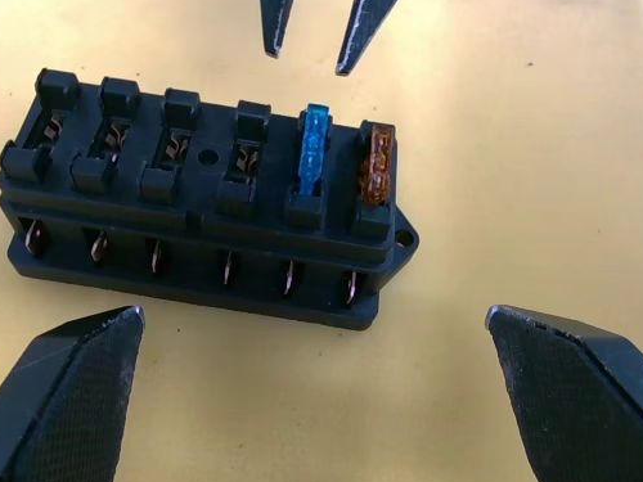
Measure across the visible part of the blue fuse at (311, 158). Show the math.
Actual span ≈ 2.0 cm
Endpoints: (307, 194), (318, 106)
Span in pixels = √((318 − 307)² + (194 − 106)²) = 89 px
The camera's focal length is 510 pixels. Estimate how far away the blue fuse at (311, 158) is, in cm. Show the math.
Depth = focal length × actual span ÷ span in pixels = 510 × 2.0 ÷ 89 = 11.5 cm
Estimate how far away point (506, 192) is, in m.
0.153
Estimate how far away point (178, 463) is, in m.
0.113
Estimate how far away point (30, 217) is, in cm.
12.1
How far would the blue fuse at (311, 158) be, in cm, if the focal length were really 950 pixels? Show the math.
Depth = focal length × actual span ÷ span in pixels = 950 × 2.0 ÷ 89 = 21.3 cm
